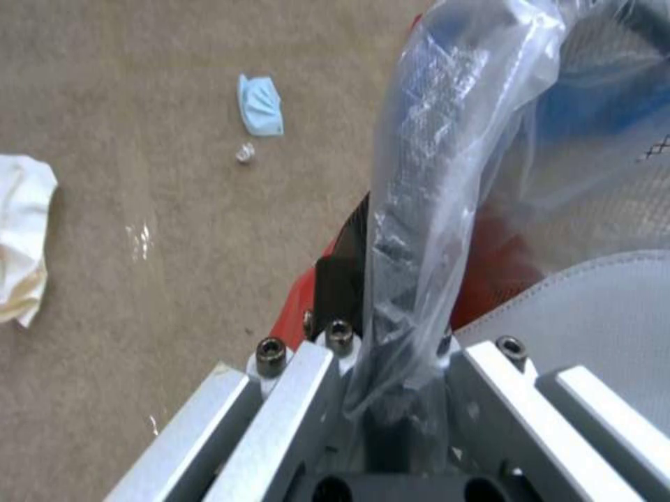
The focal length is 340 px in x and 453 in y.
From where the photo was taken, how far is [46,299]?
0.45 meters

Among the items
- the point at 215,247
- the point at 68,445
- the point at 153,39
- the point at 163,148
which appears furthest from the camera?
the point at 153,39

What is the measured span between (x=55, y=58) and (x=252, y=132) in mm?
373

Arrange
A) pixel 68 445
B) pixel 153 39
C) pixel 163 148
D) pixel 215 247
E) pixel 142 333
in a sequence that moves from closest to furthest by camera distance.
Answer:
pixel 68 445 → pixel 142 333 → pixel 215 247 → pixel 163 148 → pixel 153 39

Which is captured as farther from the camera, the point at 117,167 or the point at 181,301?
the point at 117,167

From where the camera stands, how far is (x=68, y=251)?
1.569 ft

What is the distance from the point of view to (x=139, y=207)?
53.3 centimetres

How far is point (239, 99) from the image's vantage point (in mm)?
658

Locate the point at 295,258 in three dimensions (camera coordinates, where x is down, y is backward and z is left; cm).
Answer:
(0.7, -55.8, 6.5)

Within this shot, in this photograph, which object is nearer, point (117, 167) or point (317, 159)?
point (117, 167)

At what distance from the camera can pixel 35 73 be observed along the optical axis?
0.60 meters

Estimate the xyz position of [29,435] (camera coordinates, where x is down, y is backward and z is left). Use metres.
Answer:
(0.154, -0.382, 0.344)

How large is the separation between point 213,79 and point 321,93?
8.82 inches

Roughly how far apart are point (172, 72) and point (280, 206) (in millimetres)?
319

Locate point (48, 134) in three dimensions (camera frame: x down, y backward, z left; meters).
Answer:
(-0.144, -0.552, 0.469)

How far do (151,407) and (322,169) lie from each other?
0.41m

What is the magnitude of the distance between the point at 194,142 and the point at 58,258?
0.25m

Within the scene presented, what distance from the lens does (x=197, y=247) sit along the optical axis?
0.53 m

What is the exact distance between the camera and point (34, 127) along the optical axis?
55.2cm

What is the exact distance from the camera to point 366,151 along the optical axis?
27.65 inches

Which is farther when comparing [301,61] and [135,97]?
[301,61]

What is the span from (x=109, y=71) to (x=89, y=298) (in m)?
0.37

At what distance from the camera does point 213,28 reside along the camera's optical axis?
0.76 metres
